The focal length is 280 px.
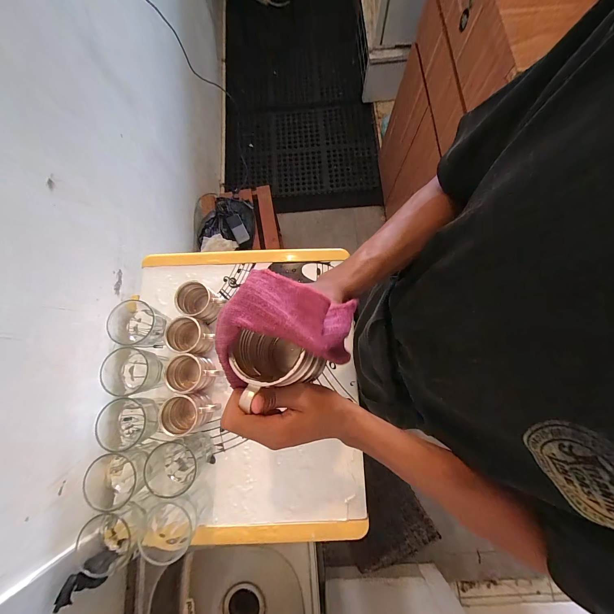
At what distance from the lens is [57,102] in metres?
0.543

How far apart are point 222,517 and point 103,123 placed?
0.963 metres

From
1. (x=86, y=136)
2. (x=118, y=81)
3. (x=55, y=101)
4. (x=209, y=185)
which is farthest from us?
(x=209, y=185)

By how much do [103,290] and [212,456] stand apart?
1.479 ft

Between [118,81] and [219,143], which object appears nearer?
[118,81]

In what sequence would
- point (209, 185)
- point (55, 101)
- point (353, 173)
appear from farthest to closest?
1. point (353, 173)
2. point (209, 185)
3. point (55, 101)

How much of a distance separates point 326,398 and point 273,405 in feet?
0.177

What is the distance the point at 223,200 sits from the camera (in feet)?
3.895

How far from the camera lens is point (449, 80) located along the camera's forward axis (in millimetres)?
834

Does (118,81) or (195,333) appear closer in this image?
(195,333)

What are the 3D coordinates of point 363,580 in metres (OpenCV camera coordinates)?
(0.229, 1.104, 1.113)

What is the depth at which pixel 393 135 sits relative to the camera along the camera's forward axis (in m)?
1.261

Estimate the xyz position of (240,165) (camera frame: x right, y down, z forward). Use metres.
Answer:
(-0.412, -0.880, 1.720)

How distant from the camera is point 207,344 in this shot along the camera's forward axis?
0.623m

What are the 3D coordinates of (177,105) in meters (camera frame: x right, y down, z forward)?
(-0.610, -0.944, 1.297)

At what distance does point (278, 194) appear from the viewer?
1.681m

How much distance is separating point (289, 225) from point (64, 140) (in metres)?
1.098

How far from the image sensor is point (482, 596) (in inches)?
47.56

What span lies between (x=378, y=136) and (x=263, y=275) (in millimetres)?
1855

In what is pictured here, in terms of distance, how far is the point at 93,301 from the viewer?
1.985ft

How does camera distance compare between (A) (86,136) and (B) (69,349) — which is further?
(A) (86,136)

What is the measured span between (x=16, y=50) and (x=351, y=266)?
0.880 m

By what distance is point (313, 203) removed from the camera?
1728mm
